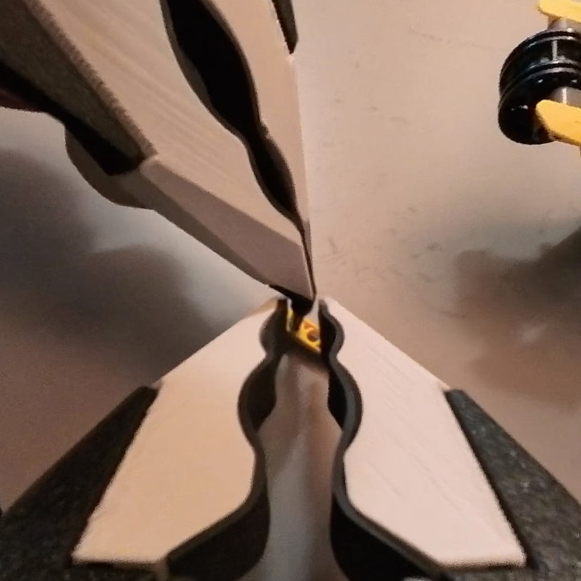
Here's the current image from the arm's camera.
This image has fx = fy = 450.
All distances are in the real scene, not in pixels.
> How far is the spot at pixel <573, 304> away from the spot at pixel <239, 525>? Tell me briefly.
Roughly 194 mm in a straight line.
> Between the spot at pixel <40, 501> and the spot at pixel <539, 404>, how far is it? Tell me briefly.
It comes to 176 mm.
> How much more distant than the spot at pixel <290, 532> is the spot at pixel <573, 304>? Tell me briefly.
Roughly 60 mm.
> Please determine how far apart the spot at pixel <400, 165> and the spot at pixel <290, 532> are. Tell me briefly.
Around 170 mm, point to point.
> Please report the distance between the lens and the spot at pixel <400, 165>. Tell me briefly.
About 223 mm from the camera.
